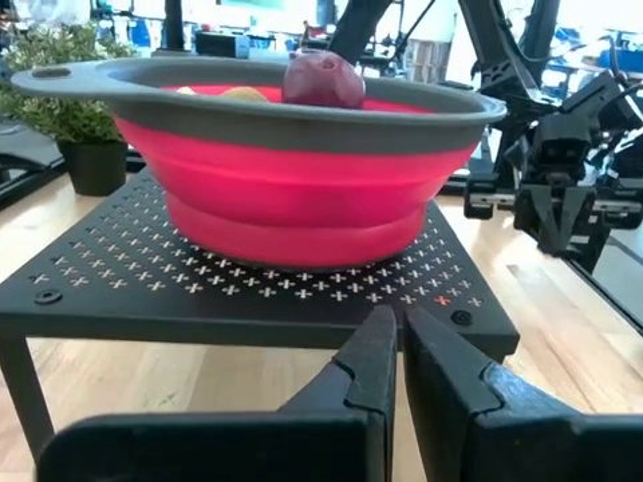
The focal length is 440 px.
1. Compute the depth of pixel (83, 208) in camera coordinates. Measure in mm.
590 millimeters
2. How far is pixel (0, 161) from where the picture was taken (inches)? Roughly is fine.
25 inches
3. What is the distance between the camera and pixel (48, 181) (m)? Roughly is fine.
0.66 meters
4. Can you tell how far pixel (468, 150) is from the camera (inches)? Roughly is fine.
7 inches
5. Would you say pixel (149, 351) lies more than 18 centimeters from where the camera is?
yep
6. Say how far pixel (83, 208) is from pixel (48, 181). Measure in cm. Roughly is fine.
12 centimeters
